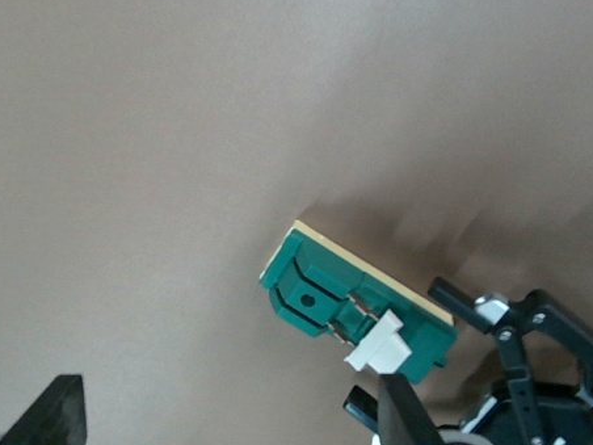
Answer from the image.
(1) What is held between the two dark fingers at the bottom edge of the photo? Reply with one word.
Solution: Nothing
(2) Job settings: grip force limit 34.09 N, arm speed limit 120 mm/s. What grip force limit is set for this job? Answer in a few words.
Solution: 34.09 N
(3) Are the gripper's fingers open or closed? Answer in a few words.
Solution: Open, with a wide gap
(4) is the spot located at (x=332, y=282) further away than 25 in from cam
True or false?
Solution: False
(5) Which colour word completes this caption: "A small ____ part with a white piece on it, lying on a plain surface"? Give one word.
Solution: Green
(6) Tell me whether the spot at (x=375, y=58) is closer to the camera than the spot at (x=143, y=374). True or false?
Solution: True
